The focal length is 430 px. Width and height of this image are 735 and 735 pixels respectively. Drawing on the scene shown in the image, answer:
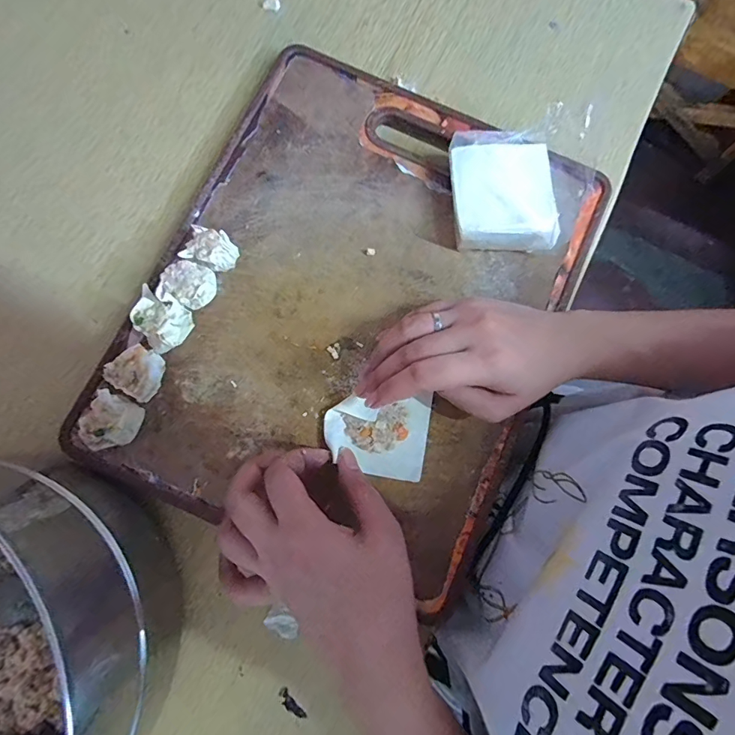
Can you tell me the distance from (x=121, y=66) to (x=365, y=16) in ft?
0.727

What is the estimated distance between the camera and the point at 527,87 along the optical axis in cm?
38.6

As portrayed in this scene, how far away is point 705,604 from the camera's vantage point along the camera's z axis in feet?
0.599

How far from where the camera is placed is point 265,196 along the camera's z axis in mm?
339

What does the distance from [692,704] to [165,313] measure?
1.124ft

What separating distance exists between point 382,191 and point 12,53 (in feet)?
1.171

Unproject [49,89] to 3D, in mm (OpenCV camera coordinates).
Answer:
(-277, -242, 372)

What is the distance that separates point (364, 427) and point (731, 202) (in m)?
1.882

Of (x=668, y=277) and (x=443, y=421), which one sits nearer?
(x=443, y=421)

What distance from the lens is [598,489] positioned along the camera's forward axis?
0.242m

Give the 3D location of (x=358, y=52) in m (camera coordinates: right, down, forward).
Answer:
(-0.008, -0.283, 0.384)

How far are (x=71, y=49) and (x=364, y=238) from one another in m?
0.318

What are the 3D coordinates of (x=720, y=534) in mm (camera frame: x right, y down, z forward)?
(155, 73, 188)

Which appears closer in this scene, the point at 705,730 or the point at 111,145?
the point at 705,730

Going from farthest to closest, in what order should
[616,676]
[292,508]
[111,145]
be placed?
1. [111,145]
2. [292,508]
3. [616,676]

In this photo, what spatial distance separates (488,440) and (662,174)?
1724mm

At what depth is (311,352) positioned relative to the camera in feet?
1.048

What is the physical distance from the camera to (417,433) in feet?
1.018

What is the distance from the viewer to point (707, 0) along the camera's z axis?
3.688ft

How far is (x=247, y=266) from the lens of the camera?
1.084ft

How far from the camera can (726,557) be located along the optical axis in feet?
0.600

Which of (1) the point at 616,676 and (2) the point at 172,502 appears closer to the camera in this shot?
(1) the point at 616,676

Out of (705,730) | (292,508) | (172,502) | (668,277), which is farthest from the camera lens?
(668,277)
